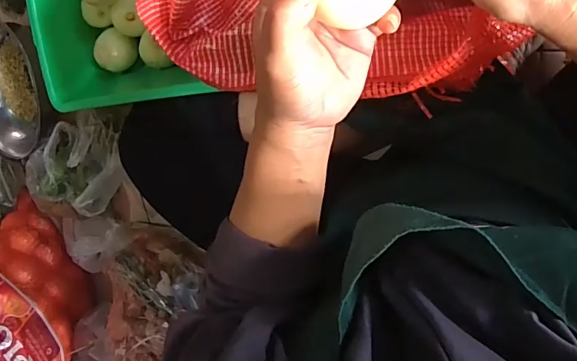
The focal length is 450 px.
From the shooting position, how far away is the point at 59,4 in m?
0.527

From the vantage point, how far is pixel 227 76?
343 millimetres

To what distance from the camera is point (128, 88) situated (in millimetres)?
573

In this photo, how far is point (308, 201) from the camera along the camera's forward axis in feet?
1.072

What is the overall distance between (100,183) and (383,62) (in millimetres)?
472

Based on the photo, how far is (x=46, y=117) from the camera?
0.663 meters

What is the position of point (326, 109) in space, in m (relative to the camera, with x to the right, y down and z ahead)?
(0.024, -0.045, 0.280)

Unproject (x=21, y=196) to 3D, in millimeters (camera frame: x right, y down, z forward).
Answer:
(-567, 44, 824)

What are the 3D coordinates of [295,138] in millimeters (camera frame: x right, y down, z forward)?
(4, -27, 286)

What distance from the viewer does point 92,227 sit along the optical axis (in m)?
0.767

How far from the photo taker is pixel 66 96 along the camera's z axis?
547 mm

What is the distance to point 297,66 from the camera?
0.238m

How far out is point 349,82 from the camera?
0.285 m

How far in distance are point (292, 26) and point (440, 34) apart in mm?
145
